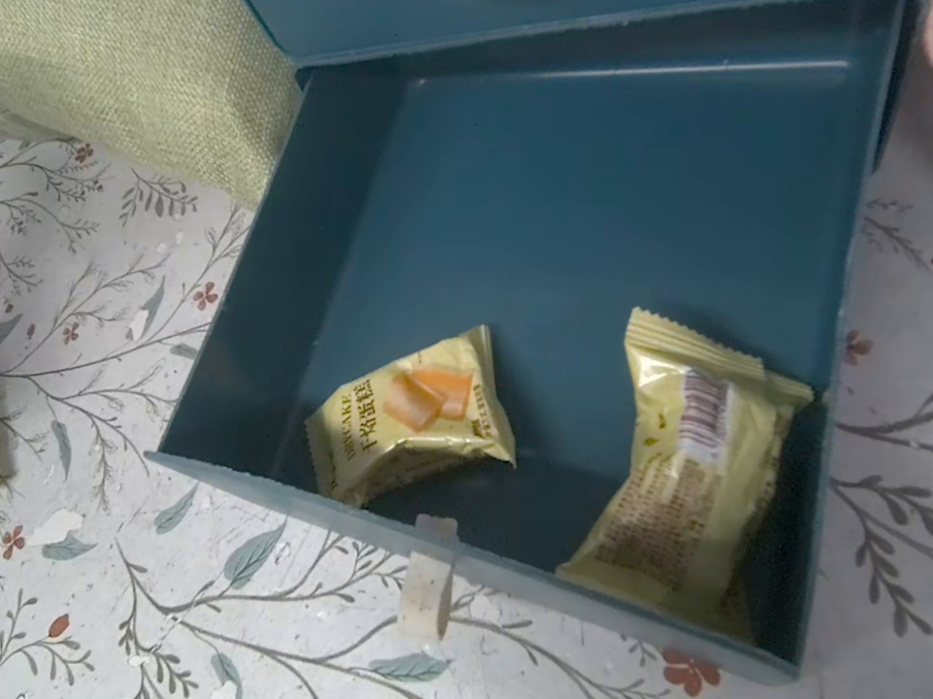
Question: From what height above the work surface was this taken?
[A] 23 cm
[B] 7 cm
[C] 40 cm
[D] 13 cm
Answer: A

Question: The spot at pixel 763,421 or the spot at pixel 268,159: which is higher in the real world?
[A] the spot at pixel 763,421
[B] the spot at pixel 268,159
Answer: B

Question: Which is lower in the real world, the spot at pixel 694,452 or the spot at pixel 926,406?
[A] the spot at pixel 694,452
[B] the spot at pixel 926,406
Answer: B

